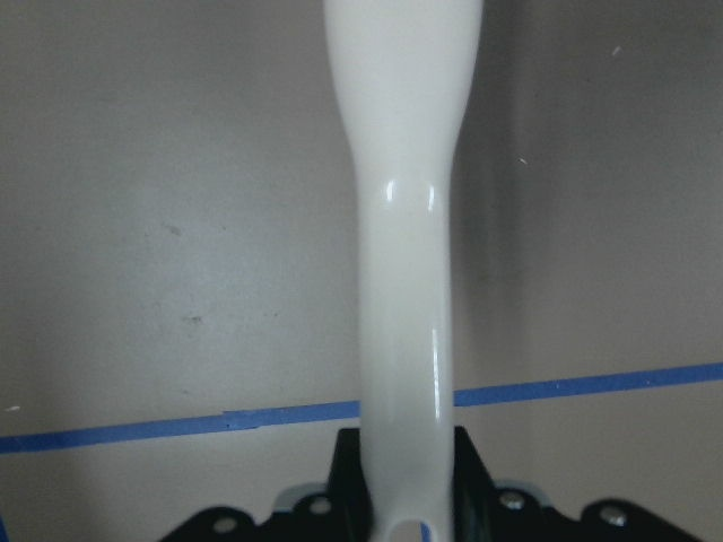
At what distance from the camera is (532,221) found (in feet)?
0.815

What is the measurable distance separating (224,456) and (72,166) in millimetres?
162

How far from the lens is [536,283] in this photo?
0.841 ft

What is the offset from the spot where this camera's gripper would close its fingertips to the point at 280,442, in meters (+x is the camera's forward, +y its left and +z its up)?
(0.116, 0.056, -0.032)

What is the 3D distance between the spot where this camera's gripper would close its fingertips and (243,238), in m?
0.134

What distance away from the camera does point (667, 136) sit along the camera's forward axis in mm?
239

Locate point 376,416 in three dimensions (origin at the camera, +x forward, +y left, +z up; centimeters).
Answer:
(12.6, -0.3, -3.4)

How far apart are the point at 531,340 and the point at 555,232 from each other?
0.056m

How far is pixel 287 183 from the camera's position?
0.794ft

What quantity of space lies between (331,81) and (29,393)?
21.7cm

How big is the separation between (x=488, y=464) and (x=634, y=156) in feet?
0.565

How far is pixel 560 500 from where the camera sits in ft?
0.948

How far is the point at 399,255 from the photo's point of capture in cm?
12.7

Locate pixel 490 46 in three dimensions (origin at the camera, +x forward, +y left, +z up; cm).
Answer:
(22.8, -5.6, 9.8)

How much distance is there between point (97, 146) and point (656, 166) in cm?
25.6

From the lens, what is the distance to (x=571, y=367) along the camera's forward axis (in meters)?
0.268

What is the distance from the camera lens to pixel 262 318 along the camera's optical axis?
259mm

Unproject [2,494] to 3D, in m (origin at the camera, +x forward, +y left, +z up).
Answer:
(0.283, 0.196, -0.120)

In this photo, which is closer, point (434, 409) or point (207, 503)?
point (434, 409)

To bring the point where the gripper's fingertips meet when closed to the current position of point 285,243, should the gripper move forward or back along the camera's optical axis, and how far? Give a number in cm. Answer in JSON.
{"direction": "forward", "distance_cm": 8.9}

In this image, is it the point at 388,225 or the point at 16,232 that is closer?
the point at 388,225

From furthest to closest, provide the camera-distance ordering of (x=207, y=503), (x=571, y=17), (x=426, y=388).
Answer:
(x=207, y=503) > (x=571, y=17) > (x=426, y=388)

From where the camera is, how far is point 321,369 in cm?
26.6

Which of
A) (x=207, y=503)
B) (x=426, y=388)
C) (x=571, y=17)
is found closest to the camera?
(x=426, y=388)

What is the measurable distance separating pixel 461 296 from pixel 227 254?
0.377 feet

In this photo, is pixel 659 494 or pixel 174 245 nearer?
pixel 174 245

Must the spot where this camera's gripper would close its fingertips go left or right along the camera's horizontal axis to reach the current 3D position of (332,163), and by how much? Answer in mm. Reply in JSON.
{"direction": "left", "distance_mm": 26}
